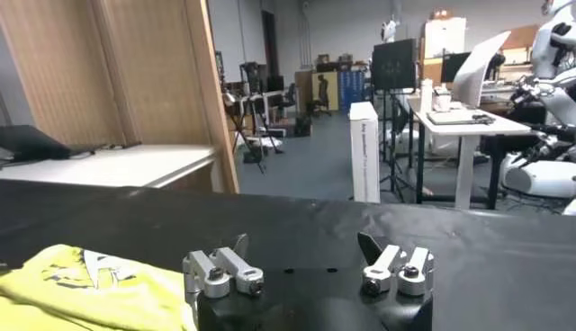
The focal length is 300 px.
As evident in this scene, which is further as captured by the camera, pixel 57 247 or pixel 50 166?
pixel 50 166

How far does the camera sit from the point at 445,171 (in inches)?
119.28

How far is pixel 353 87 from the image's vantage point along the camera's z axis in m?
6.39

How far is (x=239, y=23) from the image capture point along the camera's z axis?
19.224 ft

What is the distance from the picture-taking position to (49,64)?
1663 mm

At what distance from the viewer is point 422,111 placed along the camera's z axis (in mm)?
1797

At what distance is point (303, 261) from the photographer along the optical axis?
0.49m

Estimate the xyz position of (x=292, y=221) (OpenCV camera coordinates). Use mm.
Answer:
(5, 106, 620)

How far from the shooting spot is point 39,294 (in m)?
0.43

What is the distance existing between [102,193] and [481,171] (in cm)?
328.3

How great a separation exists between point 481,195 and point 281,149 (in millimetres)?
2770

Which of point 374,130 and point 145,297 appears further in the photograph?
point 374,130

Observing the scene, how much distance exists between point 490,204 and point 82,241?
2.50 metres

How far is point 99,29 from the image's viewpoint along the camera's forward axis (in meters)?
1.61

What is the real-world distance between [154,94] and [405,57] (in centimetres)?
164.6

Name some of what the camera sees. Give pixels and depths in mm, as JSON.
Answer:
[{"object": "shirt", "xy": [86, 284], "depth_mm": 462}]

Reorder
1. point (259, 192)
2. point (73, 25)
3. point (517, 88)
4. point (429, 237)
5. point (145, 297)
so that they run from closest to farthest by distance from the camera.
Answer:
point (145, 297) < point (429, 237) < point (73, 25) < point (517, 88) < point (259, 192)

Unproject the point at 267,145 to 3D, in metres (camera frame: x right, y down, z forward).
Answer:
(-0.334, -0.389, 4.526)
